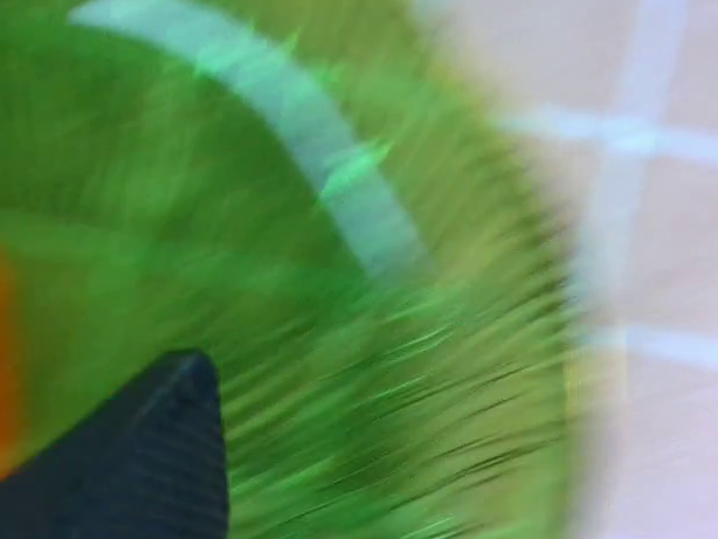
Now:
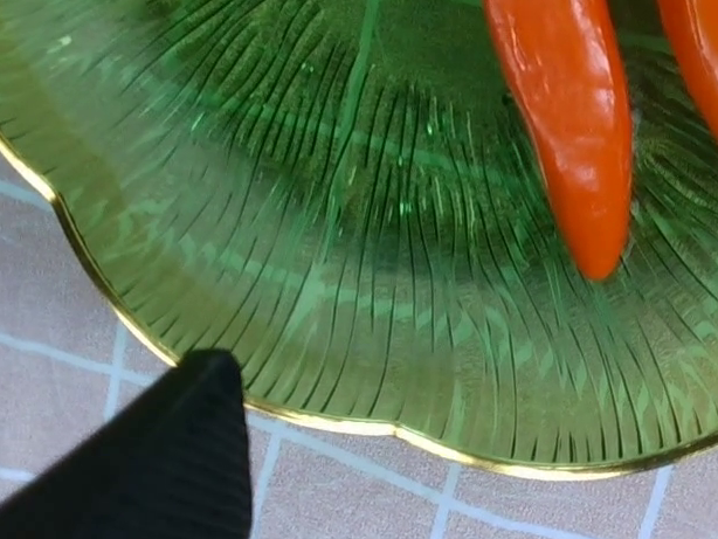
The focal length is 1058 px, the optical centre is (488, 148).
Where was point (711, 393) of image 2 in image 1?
out of view
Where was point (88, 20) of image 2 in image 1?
out of view
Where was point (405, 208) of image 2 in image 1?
out of view
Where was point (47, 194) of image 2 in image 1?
out of view
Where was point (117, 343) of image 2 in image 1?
out of view
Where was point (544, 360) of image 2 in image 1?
out of view
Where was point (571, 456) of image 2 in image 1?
out of view
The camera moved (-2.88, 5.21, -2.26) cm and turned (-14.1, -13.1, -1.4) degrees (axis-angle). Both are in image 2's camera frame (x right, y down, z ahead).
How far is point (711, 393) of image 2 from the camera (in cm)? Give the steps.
Same point in image 1: out of view, so can't triangulate
Depth by eye ≈ 21.6 cm
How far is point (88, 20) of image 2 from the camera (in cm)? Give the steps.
Same point in image 1: out of view, so can't triangulate
Depth by eye ≈ 24.5 cm
